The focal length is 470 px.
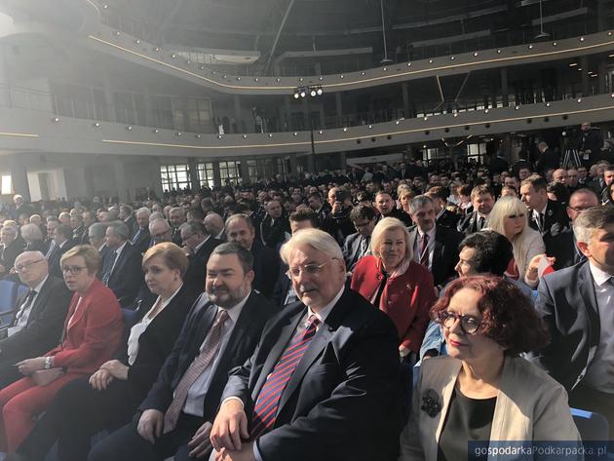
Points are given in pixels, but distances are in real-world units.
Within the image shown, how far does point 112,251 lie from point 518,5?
123 ft

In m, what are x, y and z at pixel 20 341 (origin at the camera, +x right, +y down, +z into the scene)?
(-2.46, 0.95, 4.00)

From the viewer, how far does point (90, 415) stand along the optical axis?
3.14 m

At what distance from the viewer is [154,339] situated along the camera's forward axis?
334 centimetres

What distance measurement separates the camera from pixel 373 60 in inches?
1540

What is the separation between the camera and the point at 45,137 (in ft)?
53.9

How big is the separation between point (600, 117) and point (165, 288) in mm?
32287

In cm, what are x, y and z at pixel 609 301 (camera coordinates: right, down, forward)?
(153, 36, 236)

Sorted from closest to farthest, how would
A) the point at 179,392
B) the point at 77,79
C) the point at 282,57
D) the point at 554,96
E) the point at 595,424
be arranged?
the point at 595,424 → the point at 179,392 → the point at 77,79 → the point at 554,96 → the point at 282,57

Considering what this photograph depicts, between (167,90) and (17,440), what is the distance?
28.2 metres

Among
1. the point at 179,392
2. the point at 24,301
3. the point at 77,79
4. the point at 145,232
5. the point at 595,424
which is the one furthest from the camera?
the point at 77,79

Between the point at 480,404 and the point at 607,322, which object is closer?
the point at 480,404

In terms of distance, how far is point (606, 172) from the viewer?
20.0 ft

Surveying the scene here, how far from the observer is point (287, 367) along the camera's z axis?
2.24m

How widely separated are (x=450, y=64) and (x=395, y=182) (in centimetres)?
1906

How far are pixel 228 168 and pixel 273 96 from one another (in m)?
6.30

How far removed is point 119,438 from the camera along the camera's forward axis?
9.10 feet

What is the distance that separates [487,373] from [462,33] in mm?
40561

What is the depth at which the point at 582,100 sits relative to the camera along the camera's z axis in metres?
28.9

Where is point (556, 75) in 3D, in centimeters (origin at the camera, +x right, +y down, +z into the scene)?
(1818, -1131, 3400)

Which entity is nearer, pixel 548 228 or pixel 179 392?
pixel 179 392

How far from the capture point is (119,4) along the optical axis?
27.6 m

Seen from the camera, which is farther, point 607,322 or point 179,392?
point 179,392
